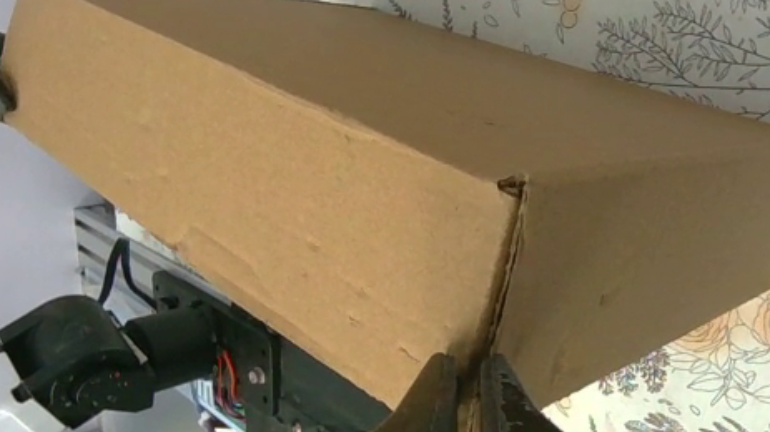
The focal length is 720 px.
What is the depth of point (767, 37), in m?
0.27
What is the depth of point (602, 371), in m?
0.19
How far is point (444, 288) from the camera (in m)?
0.14
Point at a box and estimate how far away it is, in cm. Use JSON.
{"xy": [424, 191], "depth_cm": 14.4}
